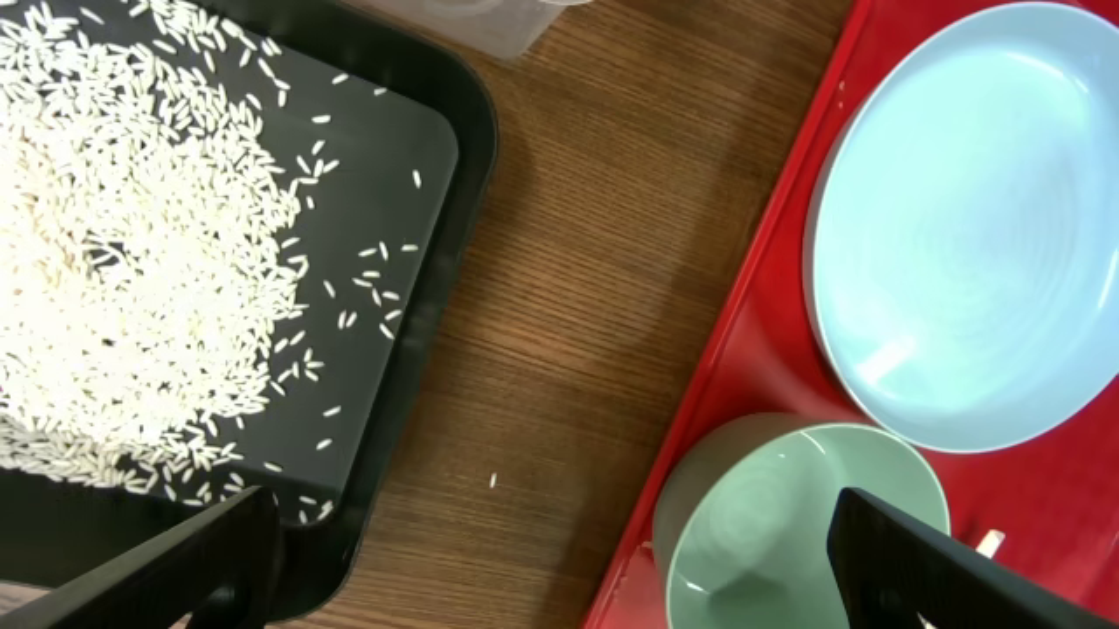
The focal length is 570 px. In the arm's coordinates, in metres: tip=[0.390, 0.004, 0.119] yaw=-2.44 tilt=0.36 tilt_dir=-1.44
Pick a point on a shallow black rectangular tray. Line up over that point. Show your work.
Shallow black rectangular tray: at (72, 525)
Where the gripper would land: (492, 353)
Error right in the image ~ -0.140 m
Error up in the image ~ -0.051 m
Image right, in the arm's axes = (cos(yaw), sin(yaw)) = (cos(-2.44), sin(-2.44)) = (-0.764, -0.645)
Image up, in the arm's axes = (-sin(yaw), cos(yaw)) = (0.645, -0.764)
Move = error right * image right + error up * image up = -0.140 * (-0.764, -0.645) + (-0.051) * (0.645, -0.764) = (0.074, 0.129) m
Target = tip + move = (0.390, 0.004) + (0.074, 0.129) = (0.464, 0.133) m
Length of the move = sqrt(0.074**2 + 0.129**2) = 0.149 m
Lined up to begin with (within 0.02 m)? 0.149 >= 0.02, so no
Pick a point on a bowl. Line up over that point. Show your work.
Bowl: at (962, 236)
Where the gripper would land: (492, 353)
Error right in the image ~ 0.205 m
Error up in the image ~ 0.046 m
Image right, in the arm's axes = (cos(yaw), sin(yaw)) = (cos(-2.44), sin(-2.44)) = (-0.764, -0.645)
Image up, in the arm's axes = (-sin(yaw), cos(yaw)) = (0.645, -0.764)
Move = error right * image right + error up * image up = 0.205 * (-0.764, -0.645) + 0.046 * (0.645, -0.764) = (-0.127, -0.167) m
Target = tip + move = (0.390, 0.004) + (-0.127, -0.167) = (0.263, -0.163) m
Length of the move = sqrt((-0.127)**2 + (-0.167)**2) = 0.210 m
Lined up to begin with (within 0.02 m)? 0.210 >= 0.02, so no
